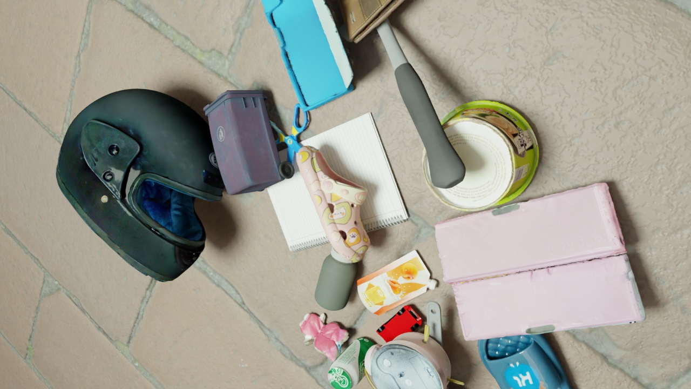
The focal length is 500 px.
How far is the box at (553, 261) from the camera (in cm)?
65.0
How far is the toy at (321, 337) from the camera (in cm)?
89.3
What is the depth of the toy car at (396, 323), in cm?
81.8
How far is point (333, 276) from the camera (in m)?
0.803
